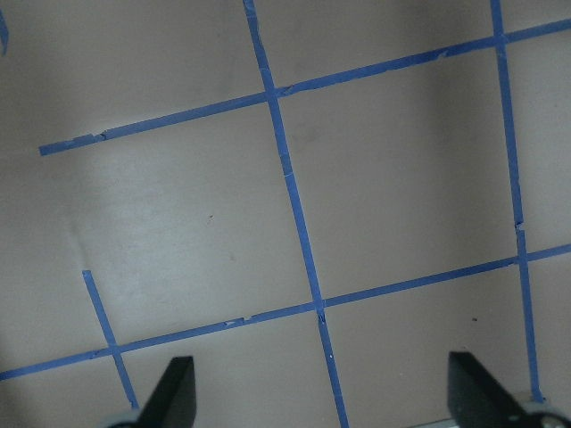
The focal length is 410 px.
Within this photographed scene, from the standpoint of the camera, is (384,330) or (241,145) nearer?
(241,145)

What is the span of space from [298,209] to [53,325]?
0.316m

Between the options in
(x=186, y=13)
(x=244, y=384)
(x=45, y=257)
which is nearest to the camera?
(x=186, y=13)

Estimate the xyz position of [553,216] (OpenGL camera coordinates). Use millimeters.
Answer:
(298, -2, -464)

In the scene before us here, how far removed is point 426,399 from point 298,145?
0.351 metres

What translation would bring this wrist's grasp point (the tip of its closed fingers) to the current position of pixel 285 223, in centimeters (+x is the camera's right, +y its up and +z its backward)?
(-1.3, 4.7, -29.9)

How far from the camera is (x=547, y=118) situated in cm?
43.8

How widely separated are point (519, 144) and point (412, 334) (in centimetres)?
24.6

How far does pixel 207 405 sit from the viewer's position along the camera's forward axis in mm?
510

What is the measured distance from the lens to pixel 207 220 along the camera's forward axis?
457 mm

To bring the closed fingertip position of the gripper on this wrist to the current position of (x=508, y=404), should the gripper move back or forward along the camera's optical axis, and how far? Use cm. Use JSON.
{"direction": "back", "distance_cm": 5.0}

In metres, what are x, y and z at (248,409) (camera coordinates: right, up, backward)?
(-0.048, -0.242, -0.513)

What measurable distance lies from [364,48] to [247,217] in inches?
8.39

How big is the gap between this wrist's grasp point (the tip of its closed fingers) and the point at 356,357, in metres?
0.365

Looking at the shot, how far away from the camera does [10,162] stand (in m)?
0.438

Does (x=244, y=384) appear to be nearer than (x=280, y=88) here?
No

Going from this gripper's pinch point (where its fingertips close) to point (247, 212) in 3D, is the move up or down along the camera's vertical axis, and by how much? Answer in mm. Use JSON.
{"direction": "up", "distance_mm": 59}

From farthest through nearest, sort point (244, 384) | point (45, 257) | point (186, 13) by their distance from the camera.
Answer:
point (244, 384) > point (45, 257) > point (186, 13)

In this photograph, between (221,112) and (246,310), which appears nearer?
(221,112)

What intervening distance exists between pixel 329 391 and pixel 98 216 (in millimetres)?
341

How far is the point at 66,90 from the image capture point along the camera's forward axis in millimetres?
423

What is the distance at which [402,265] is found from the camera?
0.473 m

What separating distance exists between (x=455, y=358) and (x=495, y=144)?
1.202 feet

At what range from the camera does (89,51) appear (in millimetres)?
415

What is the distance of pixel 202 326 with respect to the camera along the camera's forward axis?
486 mm

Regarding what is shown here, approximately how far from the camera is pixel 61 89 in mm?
423

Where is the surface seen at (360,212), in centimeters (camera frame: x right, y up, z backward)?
(8.1, 0.2, -45.8)
